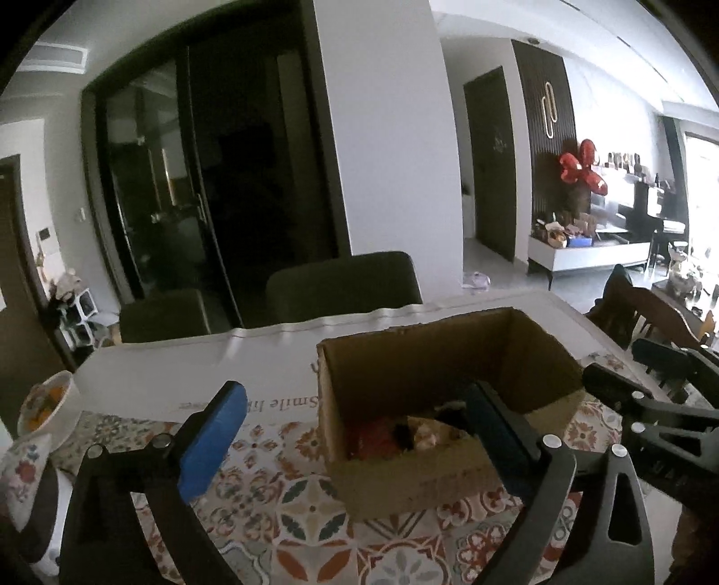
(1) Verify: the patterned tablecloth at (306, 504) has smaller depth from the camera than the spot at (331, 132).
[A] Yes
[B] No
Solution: A
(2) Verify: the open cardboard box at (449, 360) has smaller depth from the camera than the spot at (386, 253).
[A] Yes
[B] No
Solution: A
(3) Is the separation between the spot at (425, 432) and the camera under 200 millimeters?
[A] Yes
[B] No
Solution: B
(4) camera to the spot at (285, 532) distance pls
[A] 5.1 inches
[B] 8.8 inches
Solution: B
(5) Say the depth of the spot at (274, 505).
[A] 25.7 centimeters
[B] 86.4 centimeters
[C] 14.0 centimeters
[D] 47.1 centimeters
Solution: A
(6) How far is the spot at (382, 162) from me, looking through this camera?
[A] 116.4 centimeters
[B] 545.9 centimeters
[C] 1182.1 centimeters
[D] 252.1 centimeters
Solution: A
